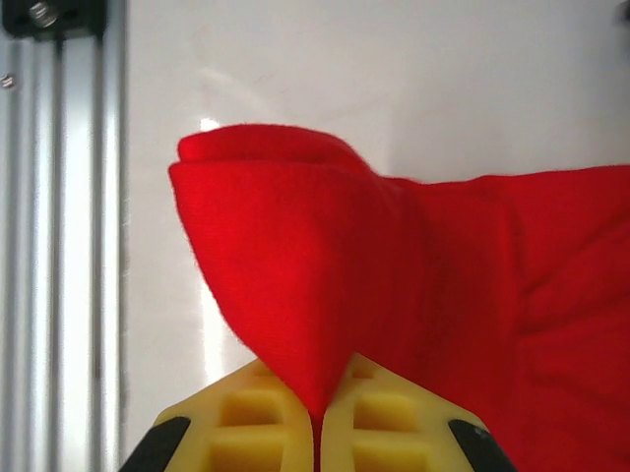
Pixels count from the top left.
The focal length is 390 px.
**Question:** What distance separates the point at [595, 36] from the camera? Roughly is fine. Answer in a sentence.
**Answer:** From the viewpoint of this photo, the point at [595, 36] is 22 cm away.

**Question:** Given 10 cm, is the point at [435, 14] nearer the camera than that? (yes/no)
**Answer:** No

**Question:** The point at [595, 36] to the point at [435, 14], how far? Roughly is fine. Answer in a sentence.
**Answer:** The real-world distance between the point at [595, 36] and the point at [435, 14] is approximately 9 cm.

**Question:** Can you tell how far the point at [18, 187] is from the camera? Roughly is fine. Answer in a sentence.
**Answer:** The picture puts the point at [18, 187] at a depth of 25 cm.

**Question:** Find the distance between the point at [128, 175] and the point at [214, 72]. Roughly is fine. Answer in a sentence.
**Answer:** The real-world distance between the point at [128, 175] and the point at [214, 72] is approximately 9 cm.

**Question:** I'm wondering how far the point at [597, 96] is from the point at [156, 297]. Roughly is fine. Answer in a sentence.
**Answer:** The point at [156, 297] and the point at [597, 96] sit about 28 cm from each other.

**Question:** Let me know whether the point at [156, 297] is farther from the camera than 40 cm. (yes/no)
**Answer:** No

